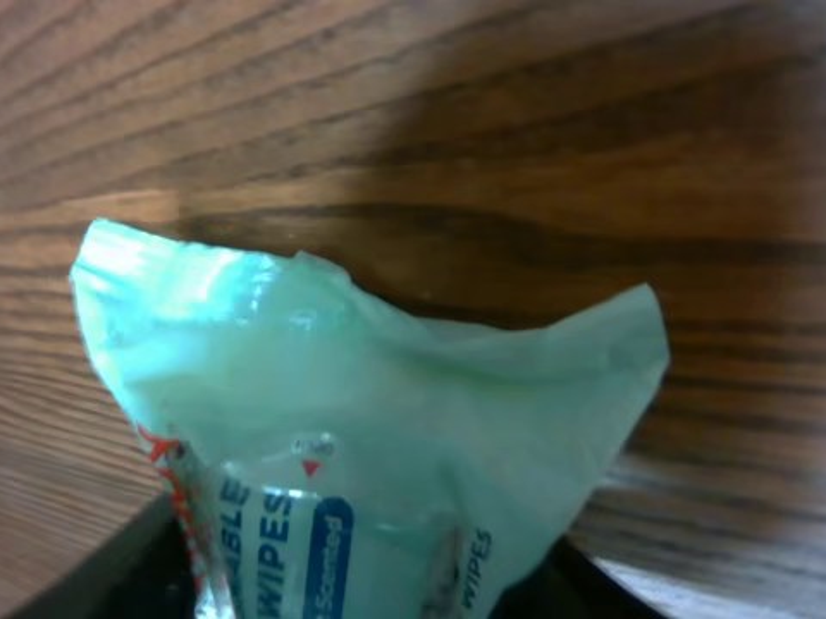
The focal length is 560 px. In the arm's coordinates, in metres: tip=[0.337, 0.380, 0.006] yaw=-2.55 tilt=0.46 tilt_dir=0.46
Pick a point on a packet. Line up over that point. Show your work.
Packet: at (381, 444)
Spot straight below the gripper: (337, 511)
Gap right in the image ≈ 0.008 m
Gap up in the image ≈ 0.017 m
Image right, in the arm's axes = (cos(yaw), sin(yaw)) = (cos(-2.55), sin(-2.55)) = (-0.830, -0.558)
Image up, in the arm's axes = (-sin(yaw), cos(yaw)) = (0.558, -0.830)
Move = gap right × image right + gap up × image up = 0.008 × (-0.830, -0.558) + 0.017 × (0.558, -0.830) = (0.003, -0.019) m
New position = tip + move = (0.337, 0.380) + (0.003, -0.019) = (0.340, 0.361) m
Distance to move = √(0.003² + (-0.019)²) = 0.019 m
Lined up already (within 0.02 m)? 0.019 < 0.02, so yes
